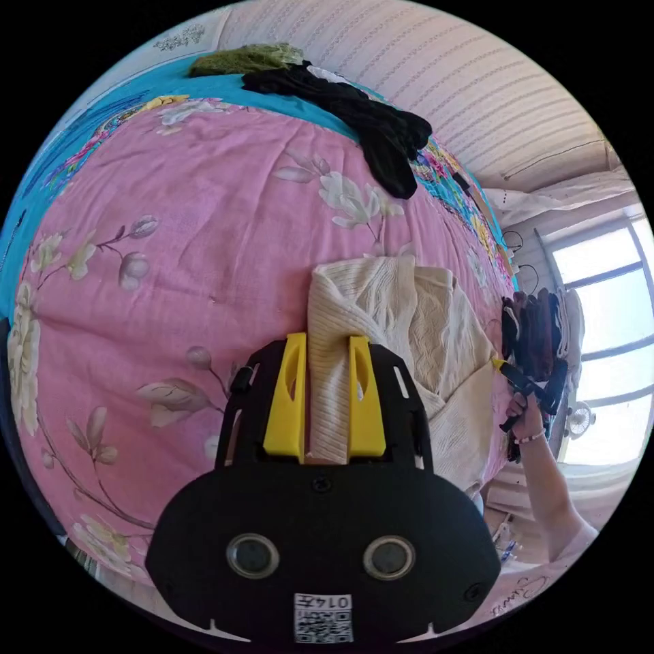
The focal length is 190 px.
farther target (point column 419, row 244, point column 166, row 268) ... Point column 419, row 244.
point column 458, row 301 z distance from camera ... 30.0 centimetres.
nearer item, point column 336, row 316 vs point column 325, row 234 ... Point column 336, row 316.
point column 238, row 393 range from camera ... 7.8 centimetres.
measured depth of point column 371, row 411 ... 7.3 centimetres.
